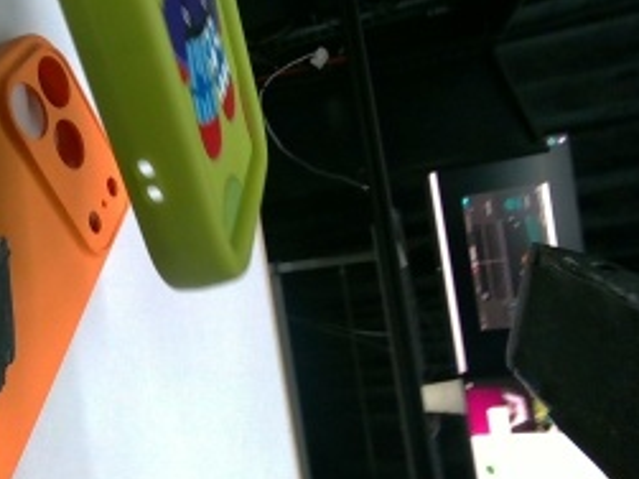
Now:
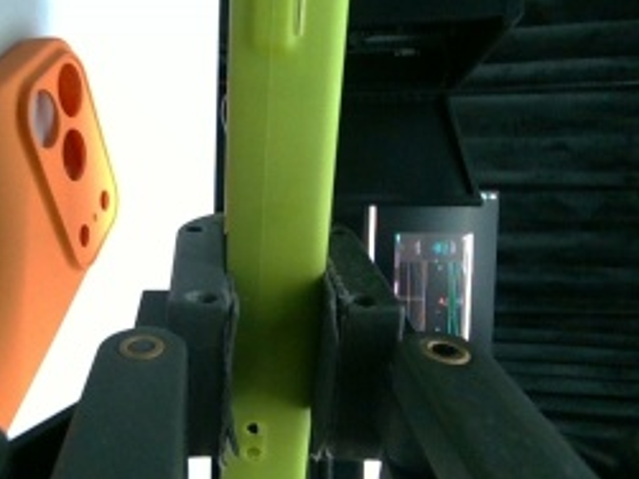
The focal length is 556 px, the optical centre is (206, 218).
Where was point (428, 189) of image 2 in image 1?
[488, 145]
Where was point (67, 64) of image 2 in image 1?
[46, 57]
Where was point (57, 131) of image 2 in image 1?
[47, 122]
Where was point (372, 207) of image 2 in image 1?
[433, 174]
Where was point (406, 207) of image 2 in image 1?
[467, 168]
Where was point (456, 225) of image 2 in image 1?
[526, 177]
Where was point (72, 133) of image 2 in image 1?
[64, 124]
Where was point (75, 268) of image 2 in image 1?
[90, 255]
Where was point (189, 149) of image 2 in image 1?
hidden
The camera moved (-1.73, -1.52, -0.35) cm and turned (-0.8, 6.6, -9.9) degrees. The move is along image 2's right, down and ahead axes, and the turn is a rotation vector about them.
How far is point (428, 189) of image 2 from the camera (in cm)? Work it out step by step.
Same point in image 1: (488, 145)
Lens distortion: small
Corrected for the turn = (488, 145) rotated by (0.8, -6.6, 9.9) degrees = (421, 183)
Disparity in x = 421 - 428 = -7 px, too small to triangulate
Depth: about 130.0 cm
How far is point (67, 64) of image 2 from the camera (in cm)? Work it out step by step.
Same point in image 1: (46, 57)
Lens distortion: small
Corrected for the turn = (46, 57) rotated by (0.8, -6.6, 9.9) degrees = (6, 10)
Disparity in x = 6 - 67 = -61 px
Pixels from centre = 6 - 206 = -200 px
Depth = (focal length * move right - pixels from centre * move ahead) / disparity = (556 * (-1.73) - (-200) * (-0.35)) / (-61) = (-961.88 - 70) / (-61) = -1031.88 / (-61) = 16.9 cm
